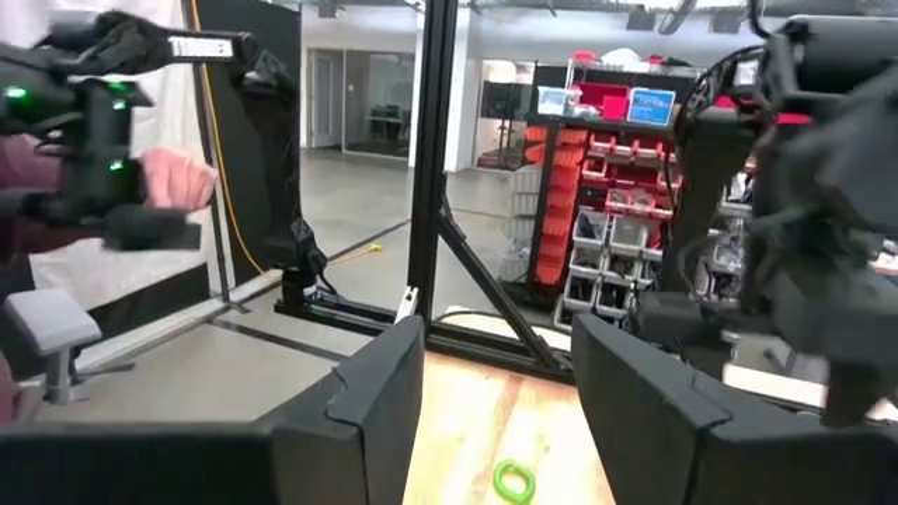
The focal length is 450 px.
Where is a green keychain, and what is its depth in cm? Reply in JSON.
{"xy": [510, 467], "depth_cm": 52.4}
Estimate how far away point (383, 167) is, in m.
5.56
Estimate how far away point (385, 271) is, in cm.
331.0
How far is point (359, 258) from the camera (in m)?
3.54
